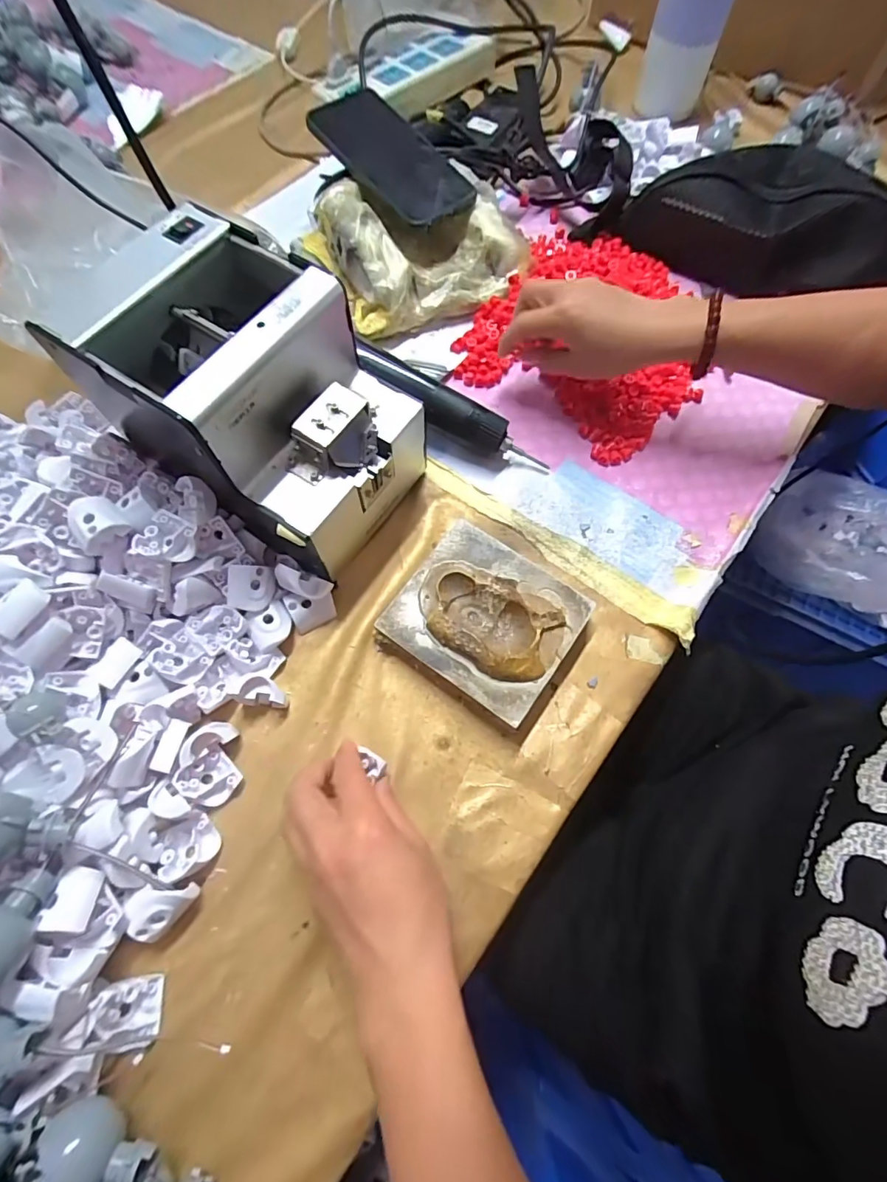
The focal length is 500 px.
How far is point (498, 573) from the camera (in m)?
0.330
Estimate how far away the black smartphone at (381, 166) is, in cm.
48.7
